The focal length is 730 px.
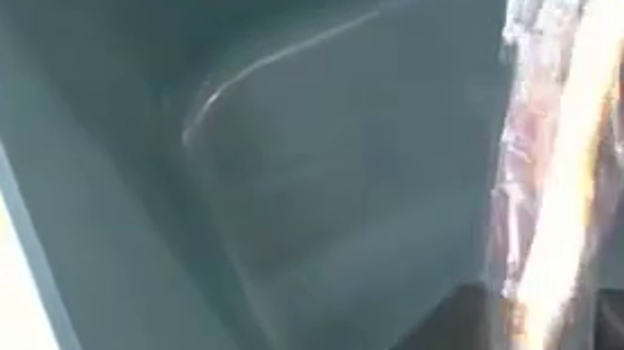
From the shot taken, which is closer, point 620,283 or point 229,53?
point 620,283

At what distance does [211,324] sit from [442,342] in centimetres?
9.2

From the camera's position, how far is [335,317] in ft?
0.603

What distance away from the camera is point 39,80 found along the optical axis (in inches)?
5.84

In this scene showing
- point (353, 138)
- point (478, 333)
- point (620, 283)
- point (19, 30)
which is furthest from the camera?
point (353, 138)

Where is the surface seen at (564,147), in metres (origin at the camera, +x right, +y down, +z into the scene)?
(0.035, -0.004, 0.099)

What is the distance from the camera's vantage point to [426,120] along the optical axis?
200 mm

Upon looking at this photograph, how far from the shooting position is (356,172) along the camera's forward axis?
0.197 m

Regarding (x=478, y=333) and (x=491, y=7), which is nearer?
(x=478, y=333)

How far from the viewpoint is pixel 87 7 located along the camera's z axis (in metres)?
0.166

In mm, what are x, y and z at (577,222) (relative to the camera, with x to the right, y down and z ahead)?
(36, 6, 95)

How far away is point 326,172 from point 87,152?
6.5 centimetres

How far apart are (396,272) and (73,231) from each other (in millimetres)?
84

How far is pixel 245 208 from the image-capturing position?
19.6cm

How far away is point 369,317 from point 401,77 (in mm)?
67

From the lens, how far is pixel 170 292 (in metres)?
0.154

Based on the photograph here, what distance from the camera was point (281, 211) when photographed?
19.6cm

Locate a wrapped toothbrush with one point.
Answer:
(566, 86)
